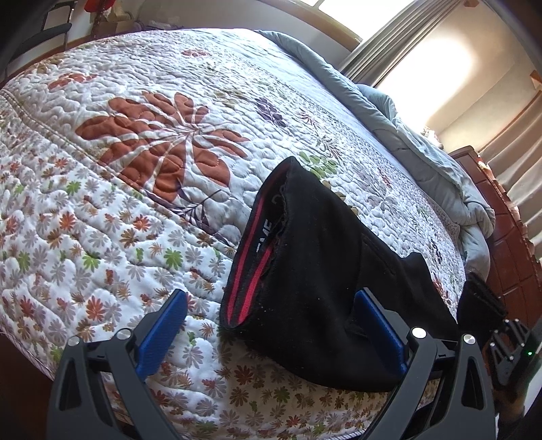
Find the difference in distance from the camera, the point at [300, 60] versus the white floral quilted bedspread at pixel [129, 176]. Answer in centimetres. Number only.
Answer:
79.6
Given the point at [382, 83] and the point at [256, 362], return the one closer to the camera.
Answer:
point at [256, 362]
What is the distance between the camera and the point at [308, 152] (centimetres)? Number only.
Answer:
32.0
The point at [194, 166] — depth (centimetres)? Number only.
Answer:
17.2
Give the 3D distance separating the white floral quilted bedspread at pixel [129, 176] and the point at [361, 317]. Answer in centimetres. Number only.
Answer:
18.9
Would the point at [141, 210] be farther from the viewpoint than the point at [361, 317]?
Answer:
yes
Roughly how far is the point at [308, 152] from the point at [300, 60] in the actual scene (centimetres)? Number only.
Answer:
109.0
